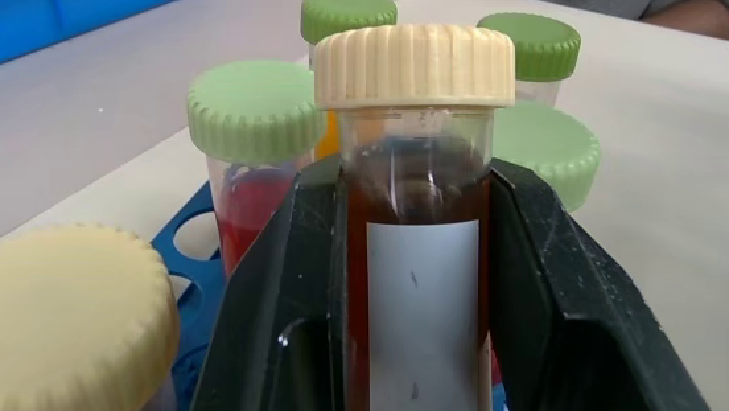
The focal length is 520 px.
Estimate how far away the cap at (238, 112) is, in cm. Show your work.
True span ≈ 3.2 cm
Edges: (188, 112), (317, 112)
Apparent span = 317 - 188 = 129 px
Depth = focal length · true span / apparent span = 520 · 3.2 / 129 = 12.9 cm
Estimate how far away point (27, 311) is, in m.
0.07
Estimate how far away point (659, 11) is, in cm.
74.4
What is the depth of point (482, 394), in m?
0.08
